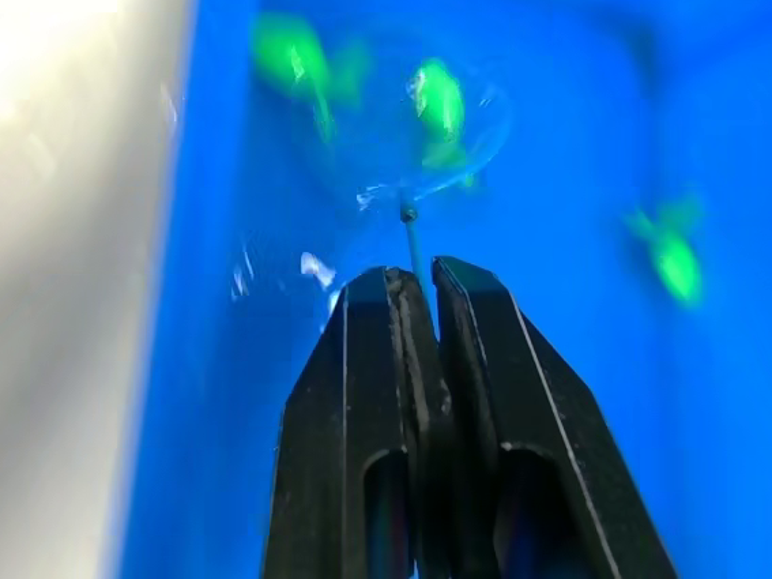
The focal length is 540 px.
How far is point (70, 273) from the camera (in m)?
0.137
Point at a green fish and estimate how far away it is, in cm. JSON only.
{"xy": [673, 258], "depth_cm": 18.4}
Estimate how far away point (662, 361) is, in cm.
18.2
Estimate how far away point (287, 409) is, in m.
0.061
